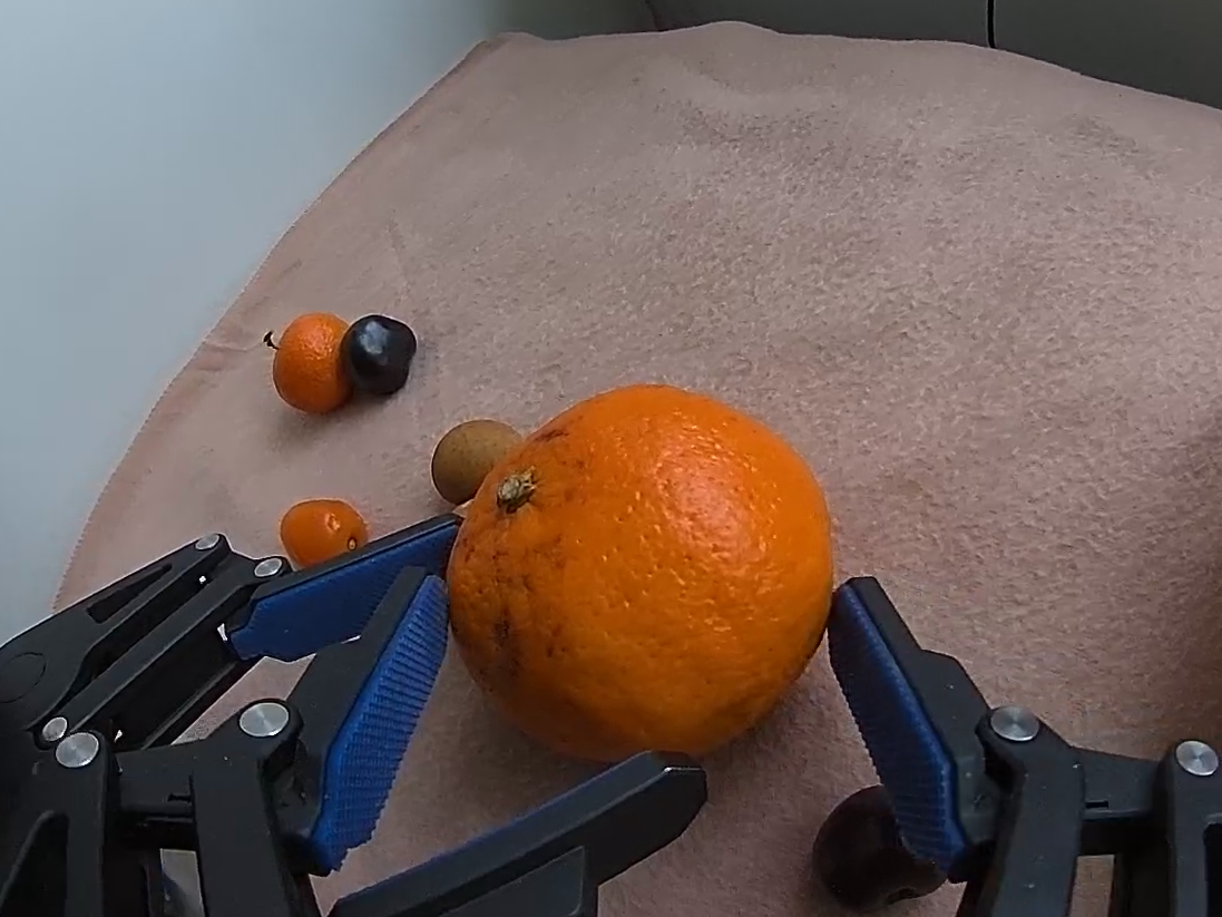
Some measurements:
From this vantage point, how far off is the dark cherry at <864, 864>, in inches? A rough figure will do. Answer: approximately 4 in
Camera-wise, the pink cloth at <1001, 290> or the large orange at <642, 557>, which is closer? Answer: the large orange
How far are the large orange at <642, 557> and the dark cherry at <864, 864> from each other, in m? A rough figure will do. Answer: approximately 0.06 m
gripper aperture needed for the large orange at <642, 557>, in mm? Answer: approximately 66 mm
